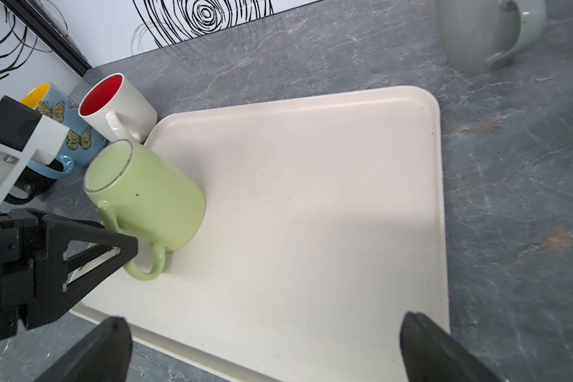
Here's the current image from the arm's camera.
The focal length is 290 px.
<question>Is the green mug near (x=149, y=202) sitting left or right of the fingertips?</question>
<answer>left</answer>
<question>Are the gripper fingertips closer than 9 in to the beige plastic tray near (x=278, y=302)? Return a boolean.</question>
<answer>true</answer>
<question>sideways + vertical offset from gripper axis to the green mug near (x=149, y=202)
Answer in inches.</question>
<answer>left by 4.4, then down by 2.6</answer>
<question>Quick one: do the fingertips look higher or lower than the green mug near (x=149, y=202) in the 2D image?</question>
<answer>lower</answer>
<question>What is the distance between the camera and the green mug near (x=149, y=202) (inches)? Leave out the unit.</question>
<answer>10.9</answer>
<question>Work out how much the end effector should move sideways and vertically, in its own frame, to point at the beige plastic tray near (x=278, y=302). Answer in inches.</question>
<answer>right by 0.4, then down by 4.7</answer>
